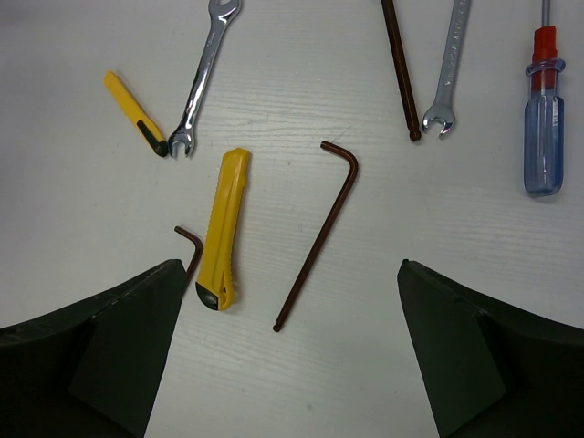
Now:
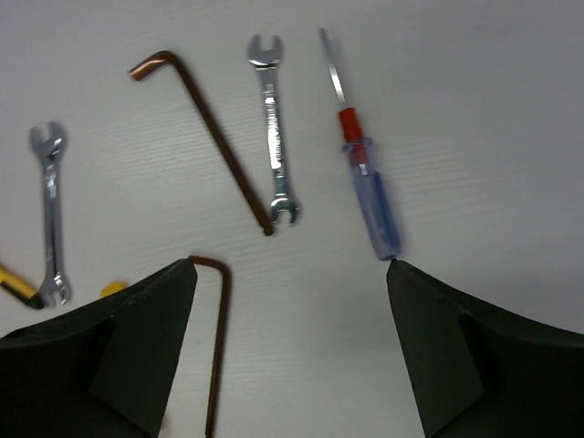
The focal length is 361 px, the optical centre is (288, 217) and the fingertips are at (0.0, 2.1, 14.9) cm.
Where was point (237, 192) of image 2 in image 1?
[395, 91]
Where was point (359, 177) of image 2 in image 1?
[536, 102]
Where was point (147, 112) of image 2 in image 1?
out of view
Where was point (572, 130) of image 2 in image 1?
out of view
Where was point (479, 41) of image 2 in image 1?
out of view
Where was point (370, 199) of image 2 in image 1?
[541, 127]
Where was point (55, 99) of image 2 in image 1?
out of view
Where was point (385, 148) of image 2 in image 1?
[572, 83]
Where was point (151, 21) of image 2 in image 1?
out of view
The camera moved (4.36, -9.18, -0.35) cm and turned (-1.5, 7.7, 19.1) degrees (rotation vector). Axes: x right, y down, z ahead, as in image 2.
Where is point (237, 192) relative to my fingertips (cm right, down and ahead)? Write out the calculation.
In image 1: (395, 91)
Lens distortion: small
Without the rotation = (395, 91) rotated by (1.5, -7.7, -19.1) degrees = (298, 63)
Disparity in y = 63 - 192 = -129 px
Pixels from centre = 63 - 217 = -154 px
Depth = (focal length × move down - pixels from centre × move ahead) / disparity = (361 × (-9.18) - (-154) × (-0.35)) / (-129) = (-3313.98 - 53.9) / (-129) = -3367.88 / (-129) = 26.1 cm
Right of the camera = (x - centre x) × depth / focal length = (237 - 288) × 26.1 / 361 = -3.7 cm
Down from the camera = (y - centre y) × depth / focal length = (192 - 217) × 26.1 / 361 = -1.8 cm
Offset = (right, down, depth) - fingertips = (-3.7, -1.8, 26.1) - (0.0, 2.1, 14.9) = (-3.7, -3.9, 11.2) cm
Would closing now pinch that exact spot? no
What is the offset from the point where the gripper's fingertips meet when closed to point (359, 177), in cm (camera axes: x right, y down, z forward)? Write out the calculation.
In image 1: (536, 102)
Lens distortion: small
Without the rotation = (536, 102) rotated by (1.5, -7.7, -19.1) degrees = (425, 37)
Disparity in y = 37 - 177 = -140 px
Pixels from centre = 37 - 217 = -180 px
Depth = (focal length × move down - pixels from centre × move ahead) / disparity = (361 × (-9.18) - (-180) × (-0.35)) / (-140) = (-3313.98 - 63) / (-140) = -3376.98 / (-140) = 24.1 cm
Right of the camera = (x - centre x) × depth / focal length = (359 - 288) × 24.1 / 361 = 4.7 cm
Down from the camera = (y - centre y) × depth / focal length = (177 - 217) × 24.1 / 361 = -2.7 cm
Offset = (right, down, depth) - fingertips = (4.7, -2.7, 24.1) - (0.0, 2.1, 14.9) = (4.7, -4.8, 9.2) cm
Would closing now pinch that exact spot? no
